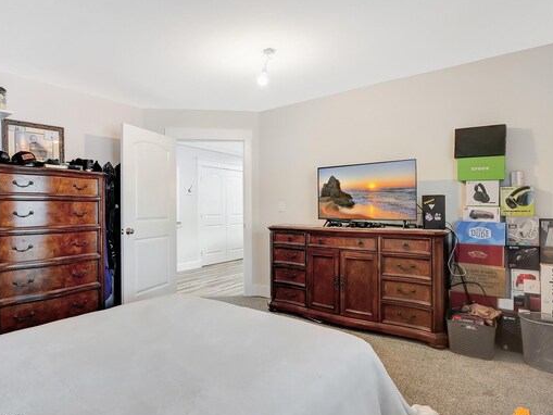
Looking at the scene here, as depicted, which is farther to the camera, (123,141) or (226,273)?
(226,273)

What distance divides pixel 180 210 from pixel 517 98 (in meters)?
5.06

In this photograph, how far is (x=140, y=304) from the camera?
68.8 inches

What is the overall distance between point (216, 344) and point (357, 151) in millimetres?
2818

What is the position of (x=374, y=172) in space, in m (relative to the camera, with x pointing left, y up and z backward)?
(-0.94, 0.34, -3.22)

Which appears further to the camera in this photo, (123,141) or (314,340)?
(123,141)

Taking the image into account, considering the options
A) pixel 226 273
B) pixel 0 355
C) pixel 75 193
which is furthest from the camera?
pixel 226 273

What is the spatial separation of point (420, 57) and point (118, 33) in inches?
94.8

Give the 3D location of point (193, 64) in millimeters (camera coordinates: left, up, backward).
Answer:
(738, 1266, -2825)

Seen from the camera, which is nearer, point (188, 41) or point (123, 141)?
point (188, 41)

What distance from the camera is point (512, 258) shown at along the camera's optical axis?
2.73 m

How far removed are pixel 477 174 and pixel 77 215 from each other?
340 centimetres

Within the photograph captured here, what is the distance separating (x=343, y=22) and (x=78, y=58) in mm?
2145

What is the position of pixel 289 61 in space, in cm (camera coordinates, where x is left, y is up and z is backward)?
(-10, 127, -283)

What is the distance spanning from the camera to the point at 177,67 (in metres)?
2.87

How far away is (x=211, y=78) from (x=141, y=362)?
9.03 feet

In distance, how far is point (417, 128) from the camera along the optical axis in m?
3.22

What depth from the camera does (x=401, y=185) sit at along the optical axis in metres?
3.06

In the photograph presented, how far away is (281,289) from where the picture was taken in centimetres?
347

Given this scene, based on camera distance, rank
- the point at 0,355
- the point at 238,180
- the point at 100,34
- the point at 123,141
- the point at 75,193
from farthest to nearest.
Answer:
the point at 238,180, the point at 123,141, the point at 75,193, the point at 100,34, the point at 0,355

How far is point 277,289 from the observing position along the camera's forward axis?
350 centimetres

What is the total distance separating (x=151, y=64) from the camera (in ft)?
9.14

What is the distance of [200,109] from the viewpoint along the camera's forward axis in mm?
4045
